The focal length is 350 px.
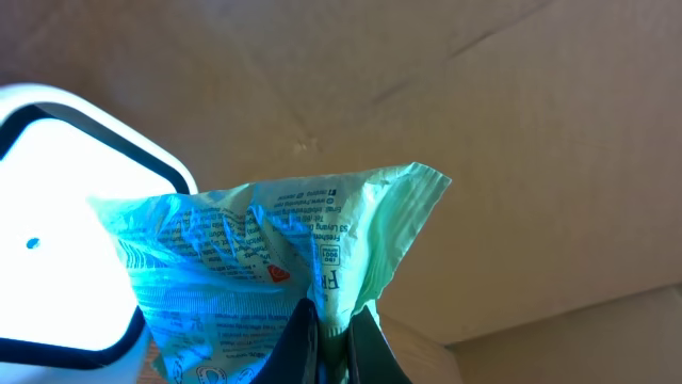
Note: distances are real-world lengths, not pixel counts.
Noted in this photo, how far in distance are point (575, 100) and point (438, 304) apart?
0.37m

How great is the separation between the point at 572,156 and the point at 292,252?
0.30 m

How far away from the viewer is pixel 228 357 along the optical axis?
0.11m

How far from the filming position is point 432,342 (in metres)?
0.65

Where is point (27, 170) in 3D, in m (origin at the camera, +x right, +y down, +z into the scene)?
(-0.102, -0.007, 0.113)

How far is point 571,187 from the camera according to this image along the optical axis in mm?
333

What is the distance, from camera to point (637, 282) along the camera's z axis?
23.66 inches

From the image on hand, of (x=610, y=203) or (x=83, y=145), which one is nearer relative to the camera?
(x=83, y=145)

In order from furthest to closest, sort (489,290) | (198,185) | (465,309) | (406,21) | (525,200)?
(465,309), (489,290), (525,200), (198,185), (406,21)

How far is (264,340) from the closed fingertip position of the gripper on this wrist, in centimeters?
2.7

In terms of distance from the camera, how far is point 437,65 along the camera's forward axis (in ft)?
0.69

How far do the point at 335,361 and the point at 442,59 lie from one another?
18.6 centimetres

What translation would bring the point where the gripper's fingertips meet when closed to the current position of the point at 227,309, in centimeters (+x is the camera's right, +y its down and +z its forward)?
(-3.4, 0.2, 1.2)

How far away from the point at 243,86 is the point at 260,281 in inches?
5.61

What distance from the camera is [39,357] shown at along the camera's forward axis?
0.11 metres

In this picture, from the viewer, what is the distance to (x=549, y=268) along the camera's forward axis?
48.6 centimetres

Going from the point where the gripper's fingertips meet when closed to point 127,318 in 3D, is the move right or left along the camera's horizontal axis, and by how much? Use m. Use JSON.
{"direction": "left", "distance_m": 0.080}

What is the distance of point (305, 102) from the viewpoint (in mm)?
221

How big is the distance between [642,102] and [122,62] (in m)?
0.36

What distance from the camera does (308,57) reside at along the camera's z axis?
7.77 inches

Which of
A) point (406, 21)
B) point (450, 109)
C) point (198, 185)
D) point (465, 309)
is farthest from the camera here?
point (465, 309)

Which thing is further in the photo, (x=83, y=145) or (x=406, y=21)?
(x=406, y=21)

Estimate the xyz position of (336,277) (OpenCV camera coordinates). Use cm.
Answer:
(0.0, 2.0, 8.1)

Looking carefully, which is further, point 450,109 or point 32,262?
point 450,109

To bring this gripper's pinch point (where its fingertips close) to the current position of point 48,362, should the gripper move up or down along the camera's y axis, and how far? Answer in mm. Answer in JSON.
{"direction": "down", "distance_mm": 19}

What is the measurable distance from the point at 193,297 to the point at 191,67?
139 millimetres

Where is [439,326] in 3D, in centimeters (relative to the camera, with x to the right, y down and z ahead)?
(18.3, 24.5, 62.0)
